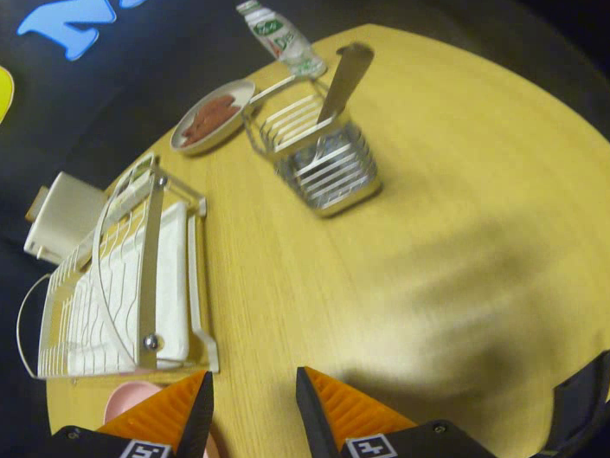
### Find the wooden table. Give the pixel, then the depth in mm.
(471, 226), 192 millimetres

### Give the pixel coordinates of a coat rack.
This image doesn't seem to have a coat rack in it.

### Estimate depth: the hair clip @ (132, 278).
This image doesn't seem to have a hair clip in it.

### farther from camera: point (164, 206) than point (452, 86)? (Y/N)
Y.

